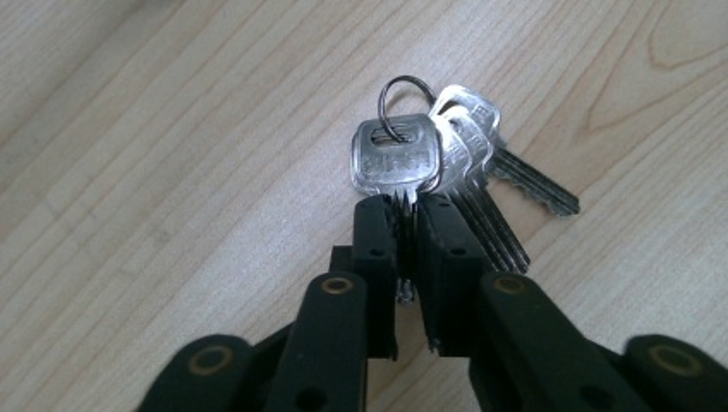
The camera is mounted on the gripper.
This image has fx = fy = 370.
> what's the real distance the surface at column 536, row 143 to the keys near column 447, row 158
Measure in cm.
They're about 3.6cm apart.
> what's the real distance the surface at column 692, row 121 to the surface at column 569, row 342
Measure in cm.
They're about 9.7cm apart.
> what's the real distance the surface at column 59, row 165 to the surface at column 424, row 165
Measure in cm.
They're about 11.7cm apart.
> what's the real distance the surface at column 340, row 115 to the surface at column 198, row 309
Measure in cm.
They're about 7.4cm apart.
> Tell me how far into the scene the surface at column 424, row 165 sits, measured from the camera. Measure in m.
Somewhere near 0.093m.
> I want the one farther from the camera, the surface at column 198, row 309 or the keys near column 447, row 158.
That's the surface at column 198, row 309.
